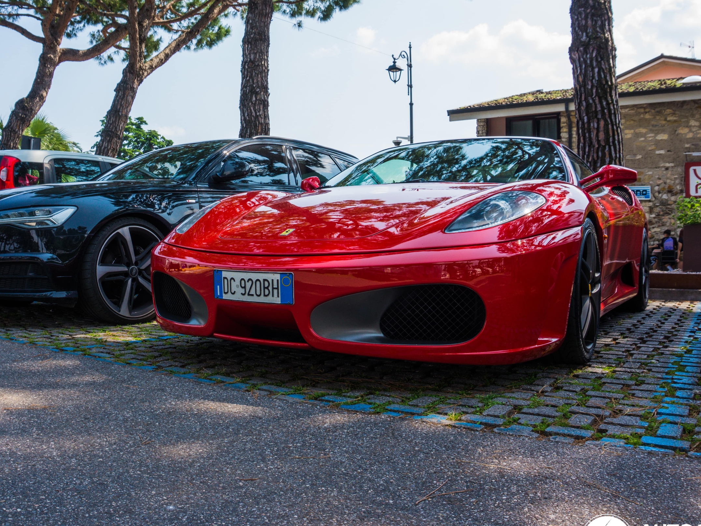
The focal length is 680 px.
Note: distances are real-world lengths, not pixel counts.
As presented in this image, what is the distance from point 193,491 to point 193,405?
81 cm

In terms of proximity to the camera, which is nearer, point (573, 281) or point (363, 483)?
point (363, 483)

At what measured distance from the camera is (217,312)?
2.96 metres

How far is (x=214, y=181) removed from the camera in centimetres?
474

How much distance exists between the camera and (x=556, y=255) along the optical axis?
8.94ft

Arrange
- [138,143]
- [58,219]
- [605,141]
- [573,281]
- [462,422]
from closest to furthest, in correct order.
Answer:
[462,422] < [573,281] < [58,219] < [605,141] < [138,143]

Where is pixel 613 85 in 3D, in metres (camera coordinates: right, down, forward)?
(2.92, -1.97, 7.55)

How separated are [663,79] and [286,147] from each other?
57.8ft

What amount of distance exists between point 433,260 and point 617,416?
0.86m

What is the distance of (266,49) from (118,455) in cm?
877

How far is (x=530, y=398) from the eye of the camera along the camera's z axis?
8.68 ft

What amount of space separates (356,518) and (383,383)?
1303 mm

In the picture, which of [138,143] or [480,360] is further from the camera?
[138,143]

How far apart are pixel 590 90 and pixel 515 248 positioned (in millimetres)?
5685

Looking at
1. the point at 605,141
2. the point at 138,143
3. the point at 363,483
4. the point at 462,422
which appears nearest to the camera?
the point at 363,483

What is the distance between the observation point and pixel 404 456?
201 cm

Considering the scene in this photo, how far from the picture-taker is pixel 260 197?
12.3 feet

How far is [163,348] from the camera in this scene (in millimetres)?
3648

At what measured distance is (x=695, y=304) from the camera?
6.24 metres

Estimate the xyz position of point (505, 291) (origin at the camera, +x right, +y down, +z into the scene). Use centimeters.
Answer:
(59, 11, 257)

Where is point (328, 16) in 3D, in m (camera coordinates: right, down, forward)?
(-0.51, -5.68, 15.82)

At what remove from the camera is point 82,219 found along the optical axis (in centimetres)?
425

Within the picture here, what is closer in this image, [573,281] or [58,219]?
[573,281]
